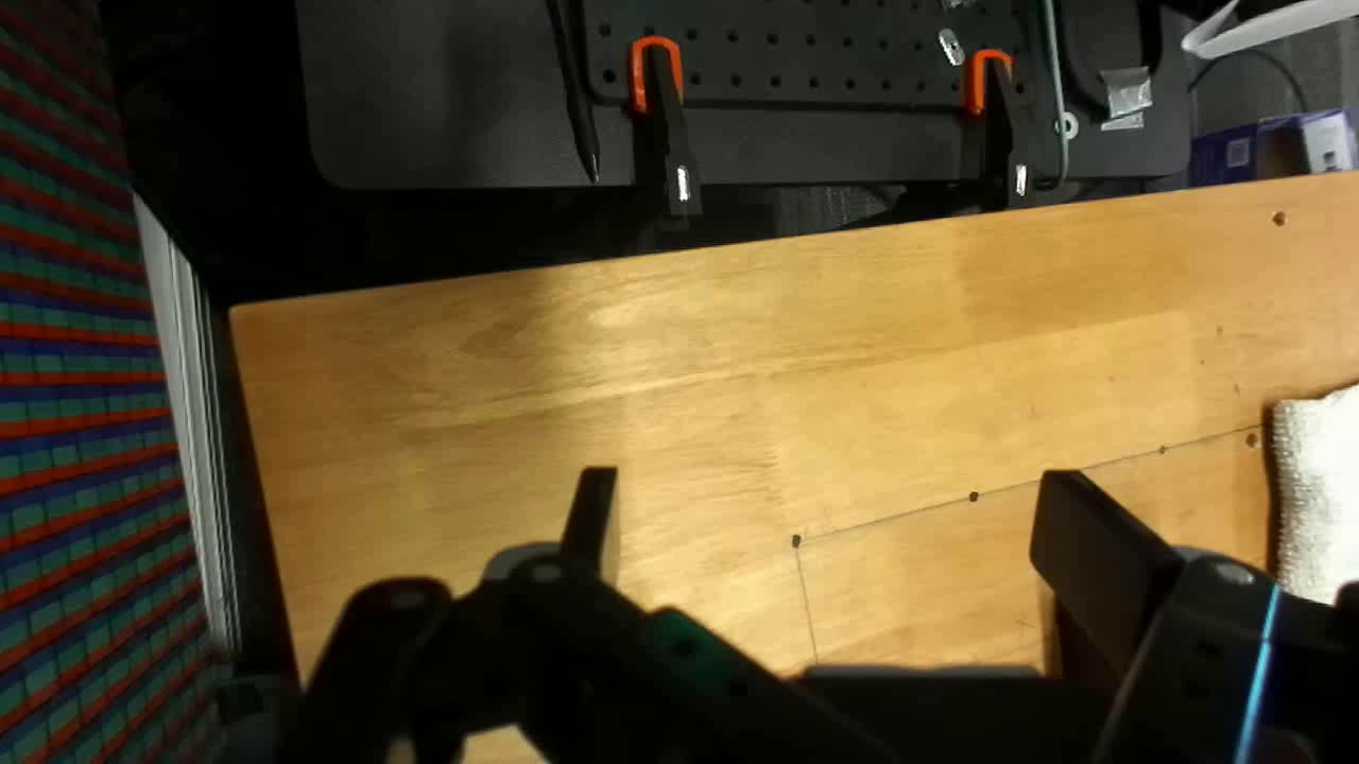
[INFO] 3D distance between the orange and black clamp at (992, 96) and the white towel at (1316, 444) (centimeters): 28.5
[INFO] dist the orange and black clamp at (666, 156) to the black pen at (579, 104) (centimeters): 6.2
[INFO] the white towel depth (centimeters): 45.8
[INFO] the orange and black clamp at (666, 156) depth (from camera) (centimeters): 42.1
